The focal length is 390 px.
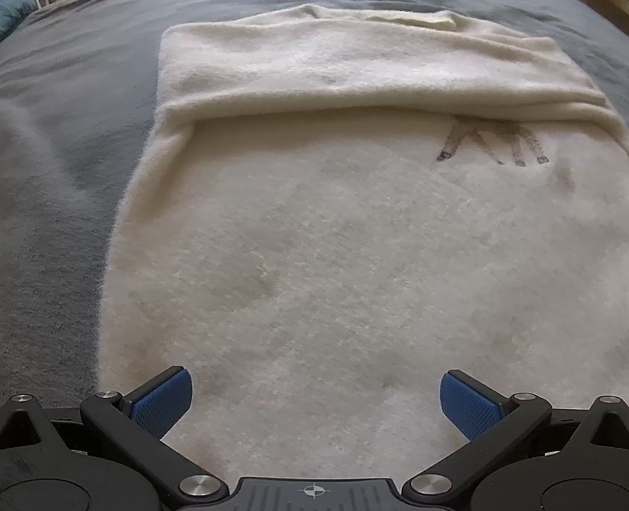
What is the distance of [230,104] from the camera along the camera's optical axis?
24.6cm

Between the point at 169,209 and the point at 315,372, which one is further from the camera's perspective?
the point at 169,209

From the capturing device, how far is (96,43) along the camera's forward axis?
1.354 ft

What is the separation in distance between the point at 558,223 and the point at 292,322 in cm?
17.9

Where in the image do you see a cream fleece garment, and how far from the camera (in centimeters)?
(367, 250), 20.1 centimeters

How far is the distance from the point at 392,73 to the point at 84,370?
0.28 m

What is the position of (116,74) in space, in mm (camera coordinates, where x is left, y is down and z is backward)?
(208, -195, -344)

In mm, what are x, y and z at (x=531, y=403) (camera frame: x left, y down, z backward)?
(-56, 37, -85)

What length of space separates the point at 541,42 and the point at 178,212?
1.498ft

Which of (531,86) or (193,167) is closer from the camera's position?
(193,167)

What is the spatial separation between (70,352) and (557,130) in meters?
0.38

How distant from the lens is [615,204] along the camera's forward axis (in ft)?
0.76

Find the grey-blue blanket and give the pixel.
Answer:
(27, 198)

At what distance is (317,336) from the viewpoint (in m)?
0.17

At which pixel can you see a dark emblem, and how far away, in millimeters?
(515, 140), 265 millimeters

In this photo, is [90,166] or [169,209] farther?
[90,166]

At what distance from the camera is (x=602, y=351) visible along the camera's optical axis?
0.17 meters

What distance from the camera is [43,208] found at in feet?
0.76

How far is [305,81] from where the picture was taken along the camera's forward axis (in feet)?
0.85

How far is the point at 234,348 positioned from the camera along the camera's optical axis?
0.17m
